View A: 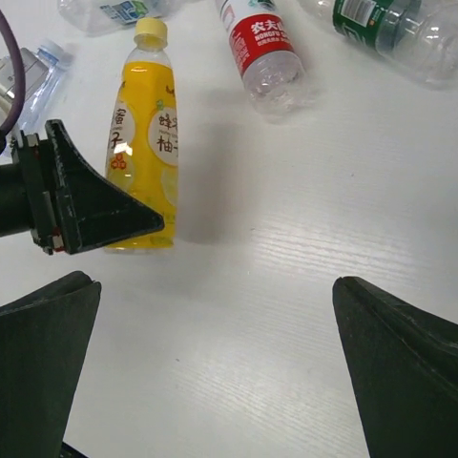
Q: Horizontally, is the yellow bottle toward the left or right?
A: left
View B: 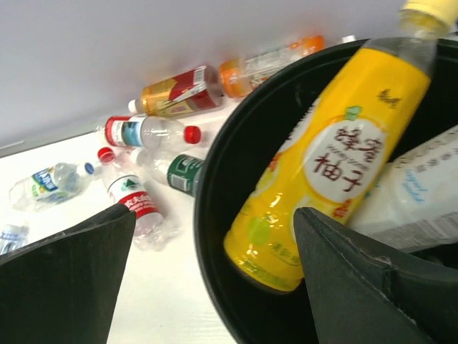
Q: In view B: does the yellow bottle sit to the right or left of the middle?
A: right
